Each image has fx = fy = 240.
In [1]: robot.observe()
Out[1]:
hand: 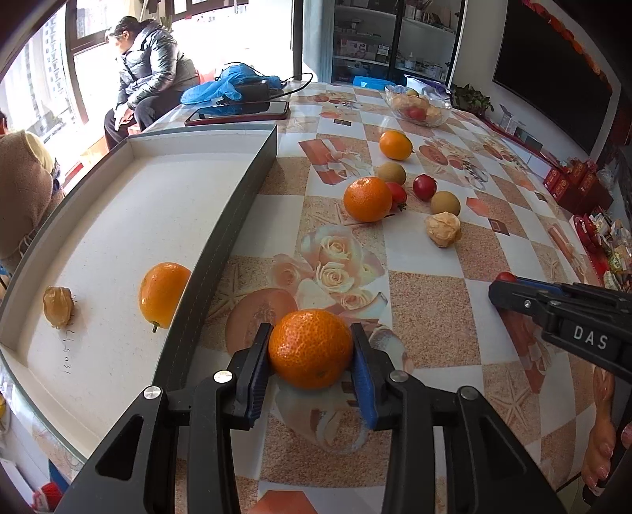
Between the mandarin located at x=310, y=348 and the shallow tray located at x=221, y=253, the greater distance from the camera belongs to the shallow tray.
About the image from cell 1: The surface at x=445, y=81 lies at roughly 119 cm from the camera.
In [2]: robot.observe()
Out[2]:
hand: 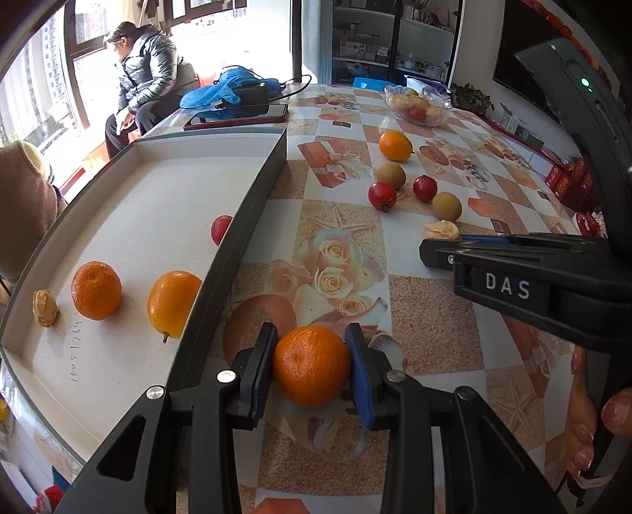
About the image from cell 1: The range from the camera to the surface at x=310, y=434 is 10 cm.
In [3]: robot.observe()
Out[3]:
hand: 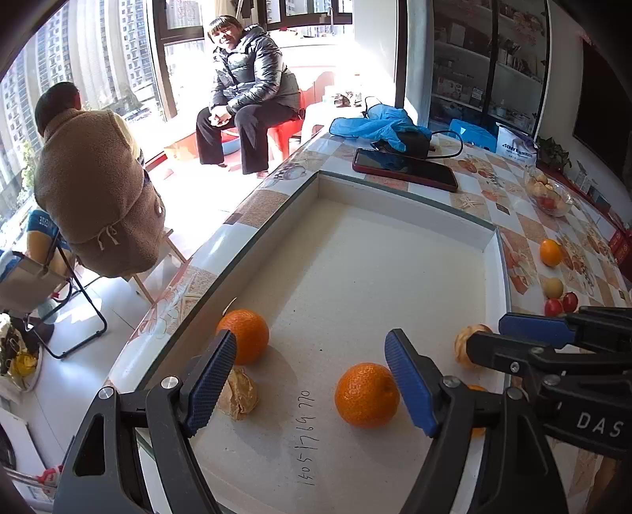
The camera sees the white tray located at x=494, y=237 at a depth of 19 cm.
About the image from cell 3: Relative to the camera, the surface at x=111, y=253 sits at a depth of 56 cm.
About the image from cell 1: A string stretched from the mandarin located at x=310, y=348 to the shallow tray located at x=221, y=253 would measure 8 cm.
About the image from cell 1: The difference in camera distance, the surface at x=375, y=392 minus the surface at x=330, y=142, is -18 cm.
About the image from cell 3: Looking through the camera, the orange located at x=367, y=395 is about 11 cm away.
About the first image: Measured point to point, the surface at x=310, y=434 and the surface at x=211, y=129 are 28 cm apart.
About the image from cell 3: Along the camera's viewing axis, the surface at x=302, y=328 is 17 cm out.
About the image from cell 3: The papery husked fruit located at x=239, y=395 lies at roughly 11 cm from the camera.
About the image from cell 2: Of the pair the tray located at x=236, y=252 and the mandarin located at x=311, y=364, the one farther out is the tray.
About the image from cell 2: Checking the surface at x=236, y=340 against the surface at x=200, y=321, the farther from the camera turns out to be the surface at x=236, y=340.
